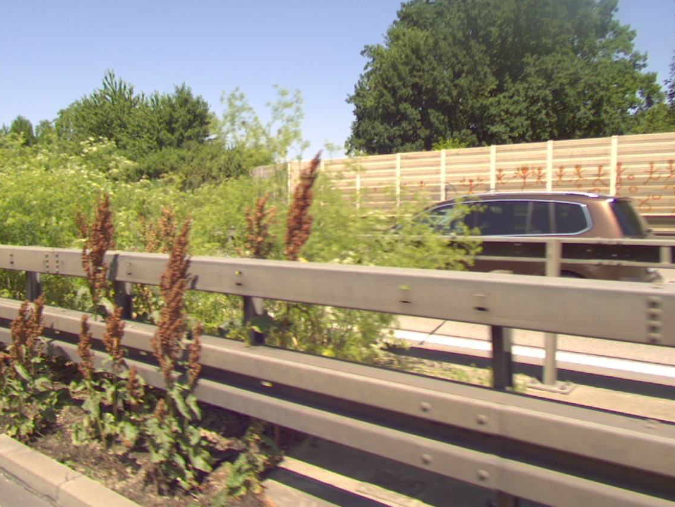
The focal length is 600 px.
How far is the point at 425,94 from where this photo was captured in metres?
36.8

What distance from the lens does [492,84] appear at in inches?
1582

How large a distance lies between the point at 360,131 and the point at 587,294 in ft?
154

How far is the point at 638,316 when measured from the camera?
6.88 ft

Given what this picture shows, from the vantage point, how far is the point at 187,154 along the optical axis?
43663 mm

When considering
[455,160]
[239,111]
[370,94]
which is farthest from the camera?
[370,94]

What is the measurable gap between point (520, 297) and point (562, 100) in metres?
45.1

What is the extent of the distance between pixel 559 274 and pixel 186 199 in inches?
136

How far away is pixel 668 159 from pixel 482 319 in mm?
20431

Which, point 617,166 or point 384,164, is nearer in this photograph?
point 617,166

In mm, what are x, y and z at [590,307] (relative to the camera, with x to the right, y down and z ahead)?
(856, 175, 2172)

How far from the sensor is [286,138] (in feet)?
15.5

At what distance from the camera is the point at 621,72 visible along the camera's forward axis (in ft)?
141

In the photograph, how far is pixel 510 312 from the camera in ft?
7.62

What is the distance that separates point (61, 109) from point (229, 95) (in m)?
79.1

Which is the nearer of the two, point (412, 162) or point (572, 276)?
point (572, 276)

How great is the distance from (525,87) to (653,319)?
40768mm

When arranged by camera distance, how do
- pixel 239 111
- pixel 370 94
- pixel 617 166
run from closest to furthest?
pixel 239 111
pixel 617 166
pixel 370 94

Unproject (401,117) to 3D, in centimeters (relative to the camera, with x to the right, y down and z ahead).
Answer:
(425, -900, 4066)

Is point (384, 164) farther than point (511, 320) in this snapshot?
Yes

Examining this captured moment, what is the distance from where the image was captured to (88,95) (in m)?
51.0

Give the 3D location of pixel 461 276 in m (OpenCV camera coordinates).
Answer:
(0.48, 0.08, 2.47)

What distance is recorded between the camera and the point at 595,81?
3912 centimetres
